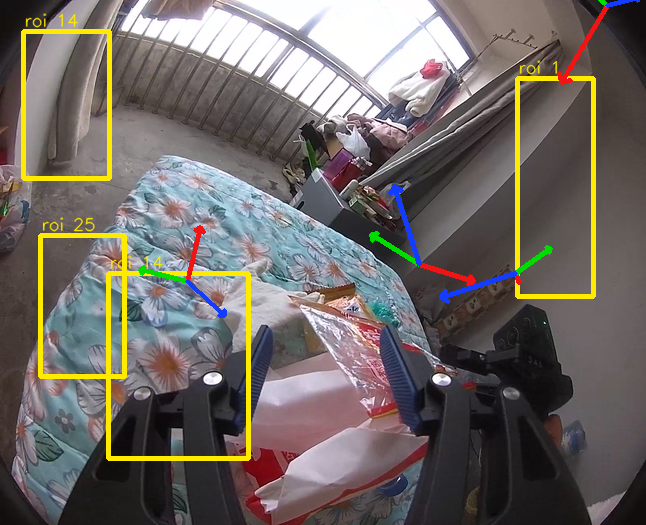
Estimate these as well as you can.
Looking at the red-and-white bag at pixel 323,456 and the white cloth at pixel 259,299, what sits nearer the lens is the red-and-white bag.
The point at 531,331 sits 7.6 in from the camera.
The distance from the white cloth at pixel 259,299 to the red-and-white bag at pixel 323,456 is 6.0 in.
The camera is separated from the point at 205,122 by 63.2 in.
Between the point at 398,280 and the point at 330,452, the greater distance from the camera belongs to the point at 398,280.
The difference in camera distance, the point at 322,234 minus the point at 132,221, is 11.0 in.
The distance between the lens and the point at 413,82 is 59.2 in.
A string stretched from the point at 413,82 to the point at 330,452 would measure 90.2 in.
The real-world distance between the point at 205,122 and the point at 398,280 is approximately 77.4 in.
